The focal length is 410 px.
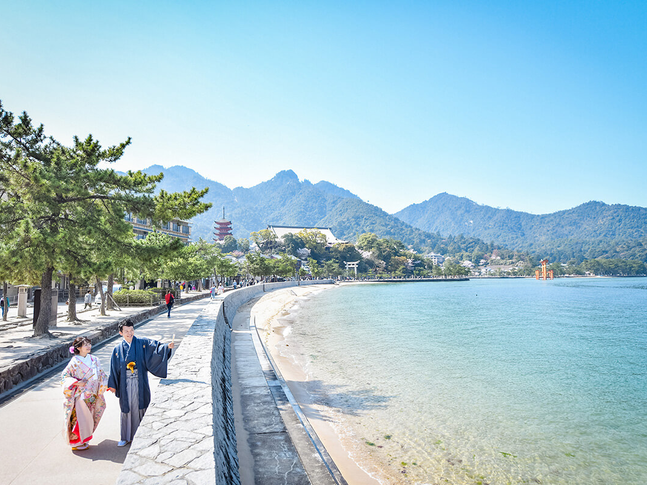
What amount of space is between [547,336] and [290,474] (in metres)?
24.3

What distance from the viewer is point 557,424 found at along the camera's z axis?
10.5 metres

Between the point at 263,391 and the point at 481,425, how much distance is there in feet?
17.8

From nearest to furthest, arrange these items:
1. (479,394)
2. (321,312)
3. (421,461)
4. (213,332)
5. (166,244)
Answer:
1. (421,461)
2. (213,332)
3. (479,394)
4. (166,244)
5. (321,312)

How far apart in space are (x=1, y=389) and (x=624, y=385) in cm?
1829

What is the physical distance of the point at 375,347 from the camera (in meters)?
19.3

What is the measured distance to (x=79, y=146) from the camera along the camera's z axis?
50.0 feet

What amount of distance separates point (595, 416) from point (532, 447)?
3621 mm

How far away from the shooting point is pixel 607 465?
846cm

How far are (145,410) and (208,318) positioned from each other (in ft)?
29.1

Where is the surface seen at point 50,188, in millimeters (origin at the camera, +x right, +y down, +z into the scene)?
(-8416, -1668, 12539)

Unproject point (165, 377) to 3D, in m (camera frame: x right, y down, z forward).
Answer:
(-2.27, 1.95, 5.84)

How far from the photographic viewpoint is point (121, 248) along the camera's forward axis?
14.8m

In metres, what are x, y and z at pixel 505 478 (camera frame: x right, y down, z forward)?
(3.37, 4.37, 7.57)

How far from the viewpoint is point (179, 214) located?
16.2 meters

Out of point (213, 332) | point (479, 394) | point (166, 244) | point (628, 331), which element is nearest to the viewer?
point (213, 332)

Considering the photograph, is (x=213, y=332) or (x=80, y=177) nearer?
(x=213, y=332)

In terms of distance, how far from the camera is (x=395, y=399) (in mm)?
11600

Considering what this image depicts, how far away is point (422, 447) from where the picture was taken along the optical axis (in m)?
8.54

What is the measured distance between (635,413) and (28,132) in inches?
807

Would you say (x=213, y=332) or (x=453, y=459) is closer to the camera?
(x=453, y=459)

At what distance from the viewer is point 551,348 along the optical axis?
70.1 ft

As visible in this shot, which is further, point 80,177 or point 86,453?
point 80,177
